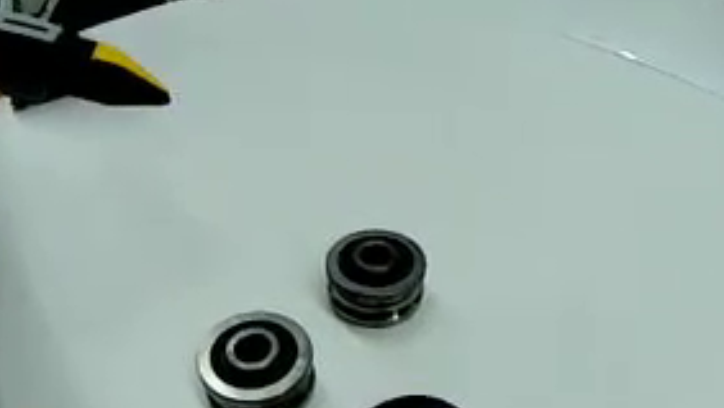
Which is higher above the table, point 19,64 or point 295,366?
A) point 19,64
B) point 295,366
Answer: A
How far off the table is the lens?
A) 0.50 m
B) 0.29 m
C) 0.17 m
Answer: C
